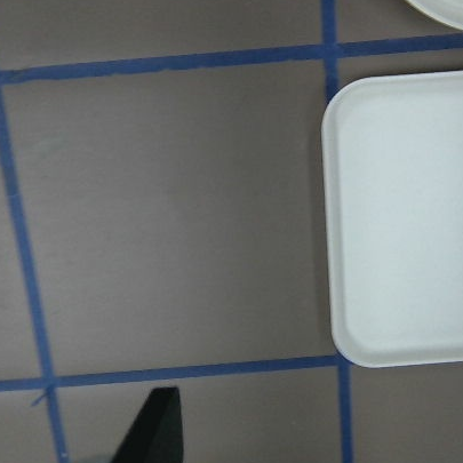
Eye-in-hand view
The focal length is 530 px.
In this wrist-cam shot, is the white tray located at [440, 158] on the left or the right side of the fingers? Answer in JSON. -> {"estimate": "right"}
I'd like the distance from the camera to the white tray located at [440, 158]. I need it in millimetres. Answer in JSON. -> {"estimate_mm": 391}
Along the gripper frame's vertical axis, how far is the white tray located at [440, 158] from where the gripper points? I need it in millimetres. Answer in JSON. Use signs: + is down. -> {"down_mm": -66}
